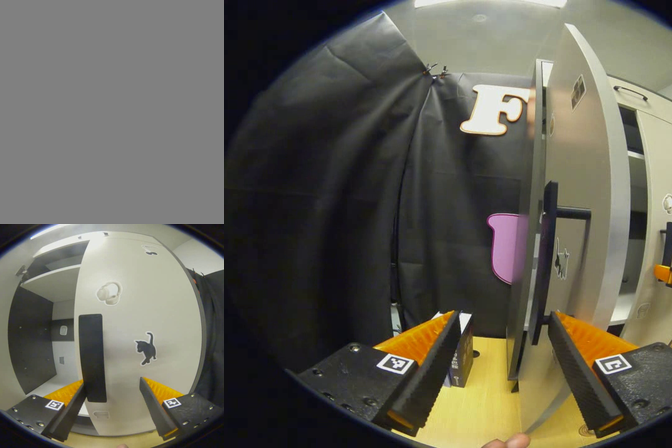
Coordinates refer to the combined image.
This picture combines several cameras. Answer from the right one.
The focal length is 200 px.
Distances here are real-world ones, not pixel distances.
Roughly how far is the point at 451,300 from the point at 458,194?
46.8 cm

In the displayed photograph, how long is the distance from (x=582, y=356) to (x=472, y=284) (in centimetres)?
69.4

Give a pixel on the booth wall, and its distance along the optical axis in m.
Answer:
[344, 205], 0.504 m

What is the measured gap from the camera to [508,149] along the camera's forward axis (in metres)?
0.672

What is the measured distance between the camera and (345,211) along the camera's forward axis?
51.2 centimetres

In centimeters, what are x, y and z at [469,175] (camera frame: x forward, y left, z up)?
(71.2, -7.3, 20.4)

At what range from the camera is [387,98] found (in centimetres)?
49.9

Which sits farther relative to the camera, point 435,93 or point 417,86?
point 435,93

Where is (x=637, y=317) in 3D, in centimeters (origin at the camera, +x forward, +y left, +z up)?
(24.1, -39.9, -24.9)

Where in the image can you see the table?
[481, 398]

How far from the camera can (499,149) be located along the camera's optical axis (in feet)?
2.228

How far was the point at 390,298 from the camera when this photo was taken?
0.669m

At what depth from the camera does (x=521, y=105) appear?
0.637 m

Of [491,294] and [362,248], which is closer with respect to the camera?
[362,248]

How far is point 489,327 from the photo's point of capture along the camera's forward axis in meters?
0.724

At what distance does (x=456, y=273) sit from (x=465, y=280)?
0.141 ft

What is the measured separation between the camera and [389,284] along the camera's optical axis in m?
0.666

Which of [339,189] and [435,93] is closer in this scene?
[339,189]

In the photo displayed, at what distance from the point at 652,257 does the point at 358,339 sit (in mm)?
902
